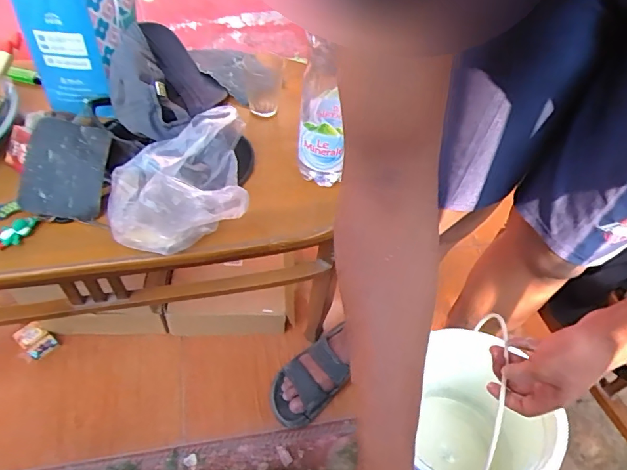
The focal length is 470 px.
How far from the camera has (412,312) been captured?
379mm

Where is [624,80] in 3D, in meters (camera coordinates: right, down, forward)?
(0.316, -0.157, 0.473)

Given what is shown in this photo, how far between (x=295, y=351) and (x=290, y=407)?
0.12 meters

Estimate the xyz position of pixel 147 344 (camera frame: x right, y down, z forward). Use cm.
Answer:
(-35.5, 23.3, 99.4)

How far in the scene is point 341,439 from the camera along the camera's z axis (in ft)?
3.07

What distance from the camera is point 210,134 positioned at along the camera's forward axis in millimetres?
584

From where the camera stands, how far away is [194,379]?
976 mm

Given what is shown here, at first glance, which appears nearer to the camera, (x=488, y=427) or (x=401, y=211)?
(x=401, y=211)

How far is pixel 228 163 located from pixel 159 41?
291 millimetres

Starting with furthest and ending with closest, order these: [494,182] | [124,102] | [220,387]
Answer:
[220,387], [124,102], [494,182]

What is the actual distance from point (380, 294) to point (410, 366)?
64 mm

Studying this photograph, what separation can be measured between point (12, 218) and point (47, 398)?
0.47 meters

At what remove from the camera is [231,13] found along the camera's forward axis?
1555 millimetres

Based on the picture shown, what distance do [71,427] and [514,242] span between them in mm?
863

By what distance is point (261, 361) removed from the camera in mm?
1010

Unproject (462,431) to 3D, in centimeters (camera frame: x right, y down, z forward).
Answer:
(24.2, 32.0, 75.7)

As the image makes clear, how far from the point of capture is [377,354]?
0.37m

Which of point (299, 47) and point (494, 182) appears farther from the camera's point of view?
point (299, 47)

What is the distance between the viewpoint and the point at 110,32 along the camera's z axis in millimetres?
682

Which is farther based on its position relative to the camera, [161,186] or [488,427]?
[488,427]

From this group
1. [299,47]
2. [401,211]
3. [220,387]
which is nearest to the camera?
[401,211]

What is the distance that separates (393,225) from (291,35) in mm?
1436

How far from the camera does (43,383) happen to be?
905 mm
